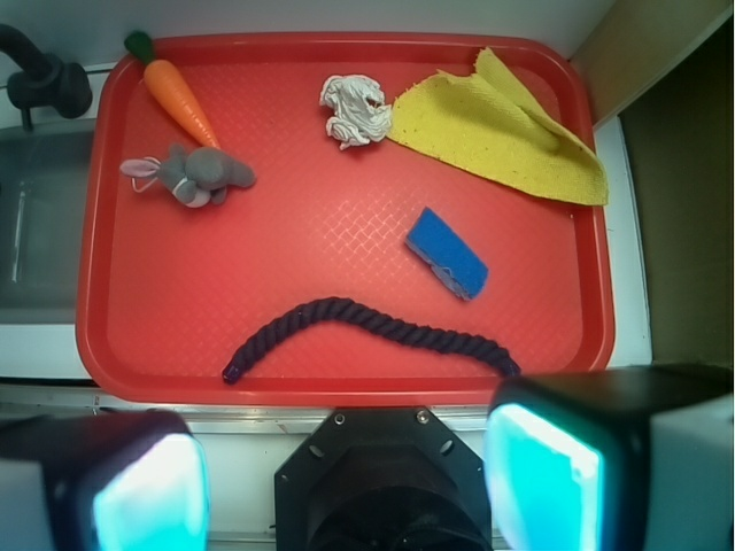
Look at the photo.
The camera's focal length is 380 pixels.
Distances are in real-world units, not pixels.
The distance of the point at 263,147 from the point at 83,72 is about 0.174 metres.
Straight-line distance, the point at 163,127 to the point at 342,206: 0.166 metres.
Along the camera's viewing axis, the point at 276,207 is 0.302 metres out.
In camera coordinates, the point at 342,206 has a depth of 0.304 metres.
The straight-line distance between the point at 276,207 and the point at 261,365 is 0.124 metres.
